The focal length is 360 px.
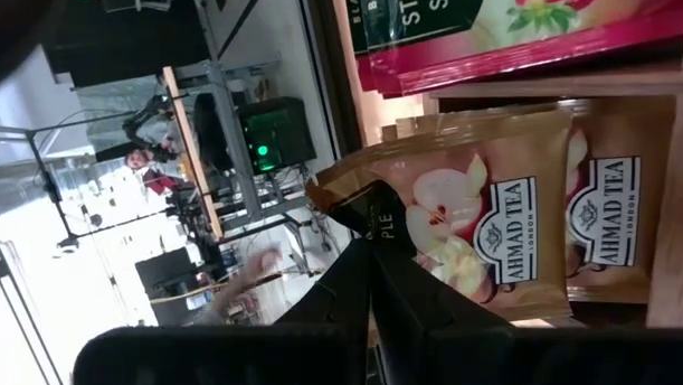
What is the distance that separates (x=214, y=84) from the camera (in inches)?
104.06

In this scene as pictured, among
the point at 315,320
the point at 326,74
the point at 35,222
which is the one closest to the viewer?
the point at 315,320

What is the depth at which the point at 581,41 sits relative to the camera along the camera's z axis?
76mm

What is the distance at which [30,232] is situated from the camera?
324.3cm

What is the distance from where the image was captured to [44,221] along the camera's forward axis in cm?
328.0

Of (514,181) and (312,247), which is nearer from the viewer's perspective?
(514,181)

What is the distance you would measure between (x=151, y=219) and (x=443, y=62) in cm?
399.7

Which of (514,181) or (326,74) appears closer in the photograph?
(514,181)

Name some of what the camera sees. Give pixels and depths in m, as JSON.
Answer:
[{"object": "brown apple tea sachet", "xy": [470, 231], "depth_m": 0.100}, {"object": "red strawberry sachet", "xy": [504, 21], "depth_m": 0.078}]

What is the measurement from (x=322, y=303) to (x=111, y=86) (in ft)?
13.56

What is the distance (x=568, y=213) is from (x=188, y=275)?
326.2 centimetres

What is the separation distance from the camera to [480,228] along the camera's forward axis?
0.328ft

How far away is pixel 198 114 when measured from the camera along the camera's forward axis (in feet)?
8.79

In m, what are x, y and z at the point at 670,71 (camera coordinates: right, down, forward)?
(0.059, -0.022, 0.065)

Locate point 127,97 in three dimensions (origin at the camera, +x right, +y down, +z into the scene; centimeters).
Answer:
(-206.8, -91.4, 346.9)

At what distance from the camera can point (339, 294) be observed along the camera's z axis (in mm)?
70

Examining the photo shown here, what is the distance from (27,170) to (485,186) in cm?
424.7

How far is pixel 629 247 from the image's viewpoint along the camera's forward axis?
0.10 meters
